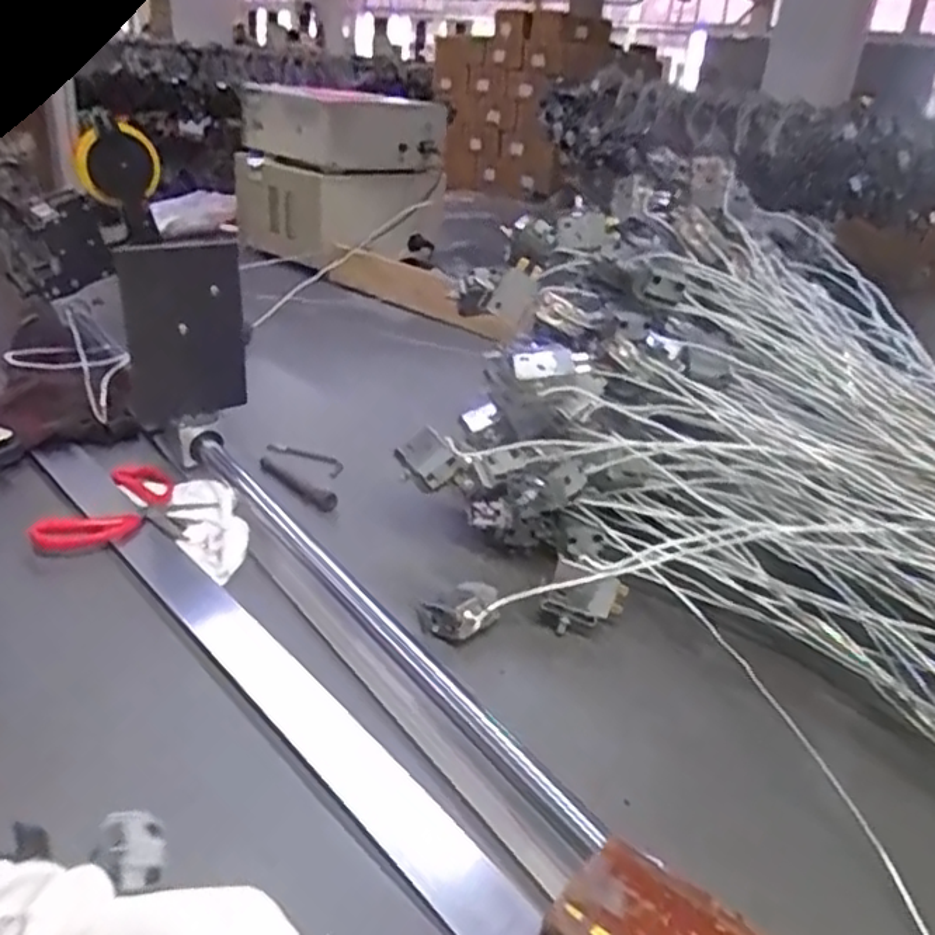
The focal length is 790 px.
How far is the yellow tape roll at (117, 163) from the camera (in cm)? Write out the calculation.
Edge pixels: (73, 163), (161, 163)
Physical span ≈ 10.9 cm
Apparent span = 161 - 73 = 88 px
Depth = focal length * physical span / apparent span = 790 * 10.9 / 88 = 97.9 cm
